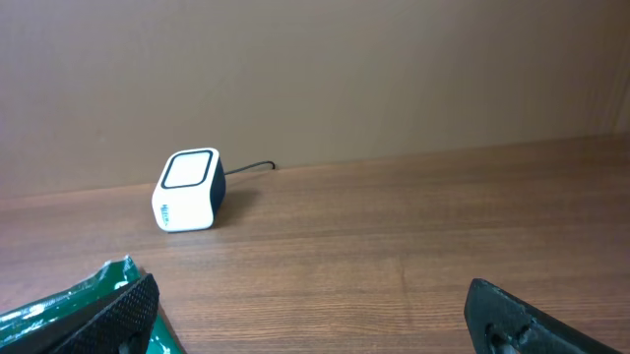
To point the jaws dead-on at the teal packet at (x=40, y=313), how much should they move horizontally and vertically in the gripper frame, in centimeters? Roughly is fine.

Left: 29 cm and down: 20 cm

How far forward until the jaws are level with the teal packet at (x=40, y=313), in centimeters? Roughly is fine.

Approx. 17 cm

